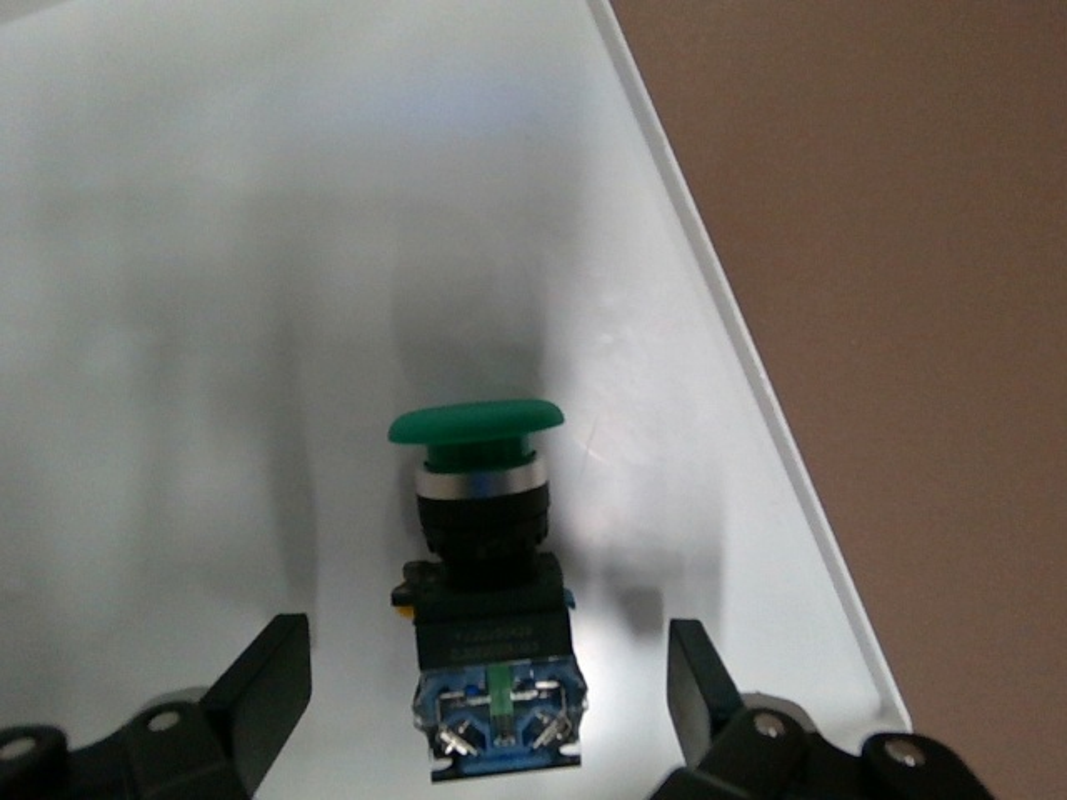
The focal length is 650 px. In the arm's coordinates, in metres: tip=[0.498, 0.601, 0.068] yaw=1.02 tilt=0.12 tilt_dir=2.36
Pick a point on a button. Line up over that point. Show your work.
Button: at (485, 567)
Going straight down, the gripper lands at: (495, 637)
Error right in the image ≈ -0.002 m
Error up in the image ≈ 0.024 m
Image right, in the arm's axes = (cos(yaw), sin(yaw)) = (cos(1.02), sin(1.02)) = (0.523, 0.852)
Image up, in the arm's axes = (-sin(yaw), cos(yaw)) = (-0.852, 0.523)
Move = error right · image right + error up · image up = -0.002 · (0.523, 0.852) + 0.024 · (-0.852, 0.523) = (-0.021, 0.011) m
New position = tip + move = (0.498, 0.601) + (-0.021, 0.011) = (0.477, 0.612) m
Length of the move = √((-0.021)² + 0.011²) = 0.024 m
Already lined up (within 0.02 m)? 0.024 ≥ 0.02, so no
